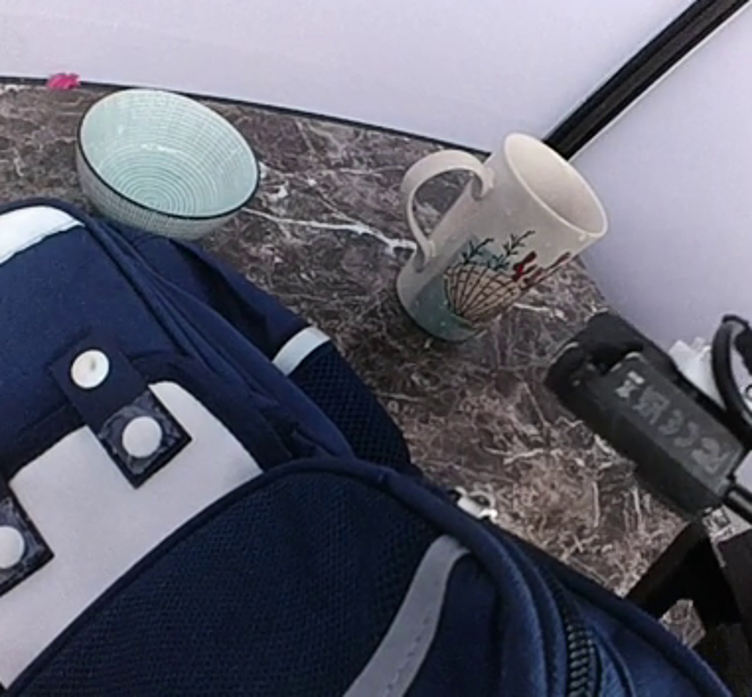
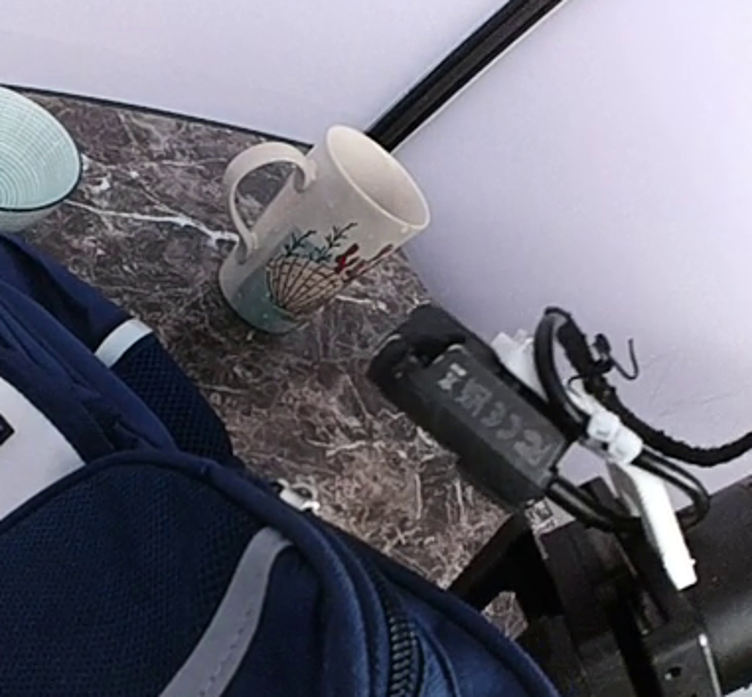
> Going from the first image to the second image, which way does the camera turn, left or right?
Right.
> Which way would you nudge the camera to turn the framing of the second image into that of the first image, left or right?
Left.
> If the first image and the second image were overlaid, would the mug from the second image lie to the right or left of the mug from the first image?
Left.
